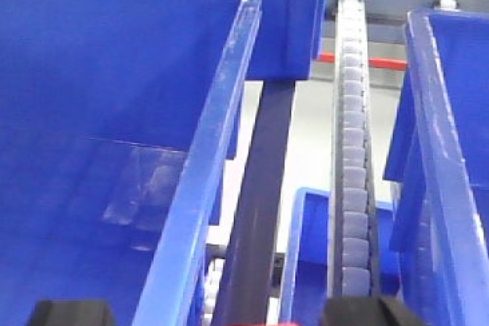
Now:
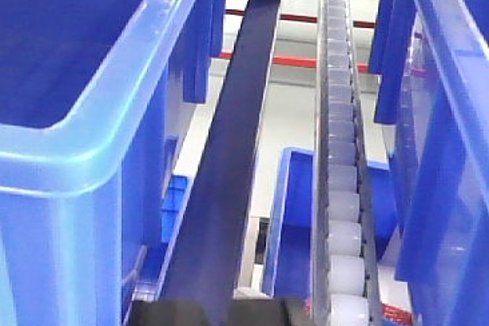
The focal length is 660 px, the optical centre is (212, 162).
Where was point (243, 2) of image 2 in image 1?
[260, 82]
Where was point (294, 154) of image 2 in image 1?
[308, 195]
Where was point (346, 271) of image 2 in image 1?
out of view
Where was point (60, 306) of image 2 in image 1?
out of view
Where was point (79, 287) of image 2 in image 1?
out of view
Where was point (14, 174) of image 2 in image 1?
out of view
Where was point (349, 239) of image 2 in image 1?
out of view
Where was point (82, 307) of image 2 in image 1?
out of view
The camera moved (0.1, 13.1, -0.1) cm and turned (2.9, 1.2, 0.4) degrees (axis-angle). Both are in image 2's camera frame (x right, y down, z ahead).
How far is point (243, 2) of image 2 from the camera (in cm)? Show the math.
Same point in image 1: (260, 82)
Lens distortion: small
With the camera's turn undone = (260, 82) rotated by (-2.9, -1.2, -0.4) degrees = (245, 116)
Parallax in y = 116 - 2 = 114 px
Pixels from centre = 116 - 162 = -46 px
Depth = (focal length * move down - pixels from centre * move ahead) / parallax = (660 * 13.1 - (-46) * (-0.1)) / 114 = (8646 - 4.6) / 114 = 8641.4 / 114 = 75.8 cm
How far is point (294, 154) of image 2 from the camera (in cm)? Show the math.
Same point in image 1: (308, 195)
Lens distortion: small
With the camera's turn undone = (308, 195) rotated by (-2.9, -1.2, -0.4) degrees = (295, 228)
Parallax in y = 228 - 154 = 74 px
Pixels from centre = 228 - 162 = 66 px
Depth = (focal length * move down - pixels from centre * move ahead) / parallax = (660 * 13.1 - 66 * (-0.1)) / 74 = (8646 - (-6.6)) / 74 = 8652.6 / 74 = 116.9 cm
